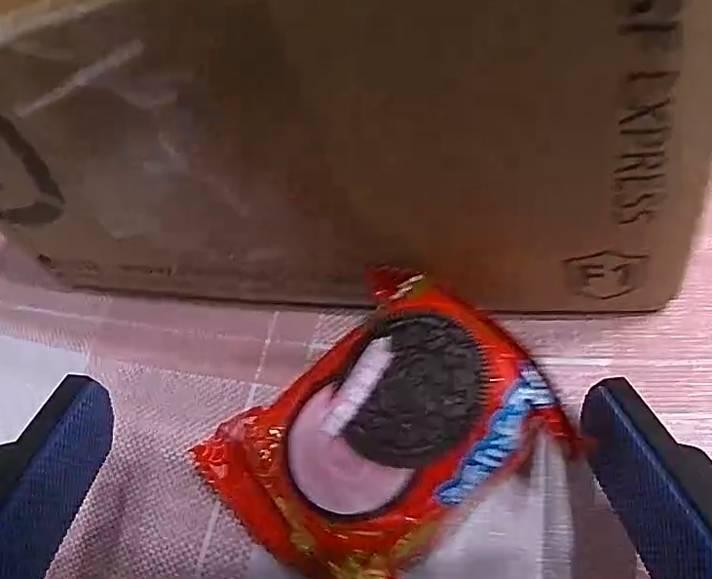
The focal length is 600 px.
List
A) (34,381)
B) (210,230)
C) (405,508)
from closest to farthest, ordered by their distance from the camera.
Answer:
(405,508)
(210,230)
(34,381)

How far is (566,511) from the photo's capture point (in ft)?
0.43

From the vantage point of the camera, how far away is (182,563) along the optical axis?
15.2 centimetres

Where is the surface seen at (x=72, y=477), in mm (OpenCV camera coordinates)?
(-50, 35, 95)

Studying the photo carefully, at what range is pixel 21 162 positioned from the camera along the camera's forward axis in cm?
14.3

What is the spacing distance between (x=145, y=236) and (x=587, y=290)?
0.397 ft

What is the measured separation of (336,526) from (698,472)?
7.1 centimetres

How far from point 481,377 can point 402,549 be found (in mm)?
40

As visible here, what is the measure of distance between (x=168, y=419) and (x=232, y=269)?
0.173ft

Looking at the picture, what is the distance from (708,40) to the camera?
0.07m

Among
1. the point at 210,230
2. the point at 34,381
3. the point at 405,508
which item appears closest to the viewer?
the point at 405,508

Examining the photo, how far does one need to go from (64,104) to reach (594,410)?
0.428 feet

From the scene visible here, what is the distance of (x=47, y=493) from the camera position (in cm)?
8.6

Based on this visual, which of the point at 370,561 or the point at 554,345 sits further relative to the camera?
the point at 554,345

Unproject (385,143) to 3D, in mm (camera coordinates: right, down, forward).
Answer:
(5, -27, 108)

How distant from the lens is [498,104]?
0.305ft

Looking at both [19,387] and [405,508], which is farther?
[19,387]

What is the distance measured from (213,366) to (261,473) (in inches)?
2.13

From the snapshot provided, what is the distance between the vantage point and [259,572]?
5.72 inches

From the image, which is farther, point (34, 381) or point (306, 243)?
point (34, 381)

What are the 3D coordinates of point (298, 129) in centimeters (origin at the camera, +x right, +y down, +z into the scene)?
(-1.1, -3.0, 10.9)

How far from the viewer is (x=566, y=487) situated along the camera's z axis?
13.3 cm

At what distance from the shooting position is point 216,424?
173 mm
